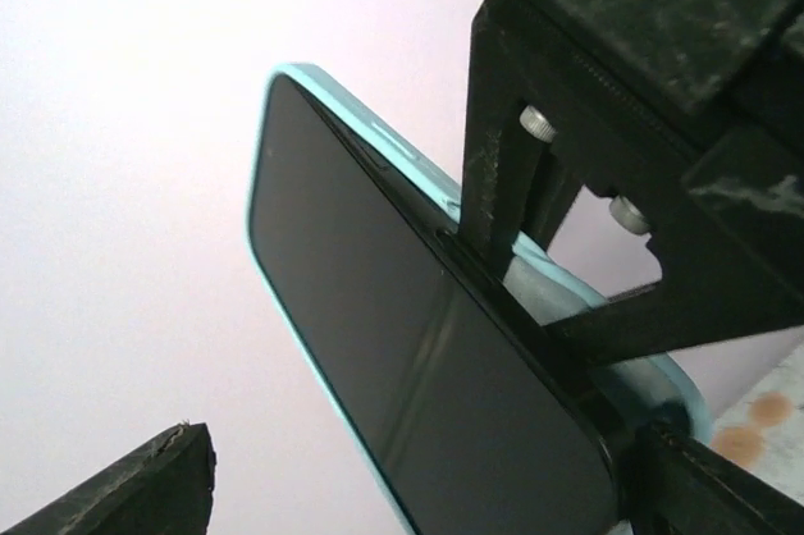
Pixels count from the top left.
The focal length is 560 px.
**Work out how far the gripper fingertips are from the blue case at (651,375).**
4.2 cm

